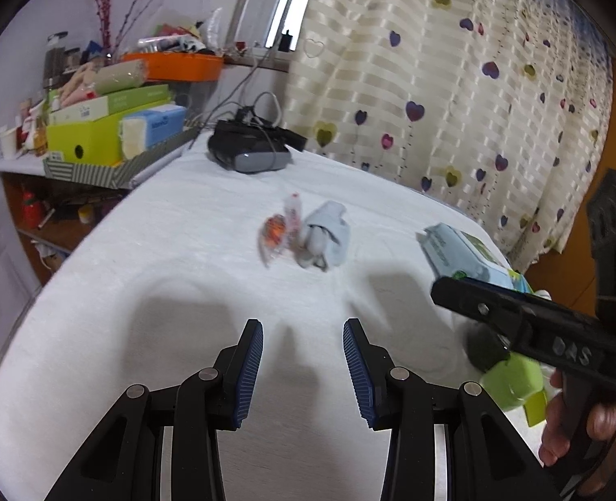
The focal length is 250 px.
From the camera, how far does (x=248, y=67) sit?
600 millimetres

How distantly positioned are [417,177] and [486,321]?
72.0 cm

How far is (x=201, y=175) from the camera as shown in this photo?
34.9 centimetres

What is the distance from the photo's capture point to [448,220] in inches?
20.32

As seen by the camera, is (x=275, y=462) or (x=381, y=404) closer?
(x=381, y=404)

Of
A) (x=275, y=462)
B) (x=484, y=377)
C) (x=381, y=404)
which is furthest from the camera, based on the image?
(x=484, y=377)

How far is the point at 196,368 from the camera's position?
0.145 m

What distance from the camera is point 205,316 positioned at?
0.180 m

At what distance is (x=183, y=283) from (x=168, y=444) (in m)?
0.132

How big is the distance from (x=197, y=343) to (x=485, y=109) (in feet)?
3.041

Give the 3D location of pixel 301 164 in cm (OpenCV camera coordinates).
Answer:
(-1.2, -17.2, 48.6)

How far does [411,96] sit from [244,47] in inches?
21.08

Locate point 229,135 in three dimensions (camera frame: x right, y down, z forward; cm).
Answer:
(-12.3, -18.4, 35.6)

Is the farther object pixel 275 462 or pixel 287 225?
pixel 287 225

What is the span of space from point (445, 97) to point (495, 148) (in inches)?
11.08

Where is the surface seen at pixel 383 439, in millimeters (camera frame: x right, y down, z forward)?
(56, 135, 137)

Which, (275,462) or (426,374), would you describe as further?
(426,374)

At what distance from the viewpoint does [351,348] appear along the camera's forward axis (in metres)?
0.101

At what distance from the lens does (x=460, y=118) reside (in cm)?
60.2

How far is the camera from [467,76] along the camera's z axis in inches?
19.58

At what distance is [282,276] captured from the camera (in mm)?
237

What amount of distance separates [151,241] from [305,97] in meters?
0.514

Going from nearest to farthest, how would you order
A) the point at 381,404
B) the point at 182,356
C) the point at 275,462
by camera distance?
1. the point at 381,404
2. the point at 275,462
3. the point at 182,356
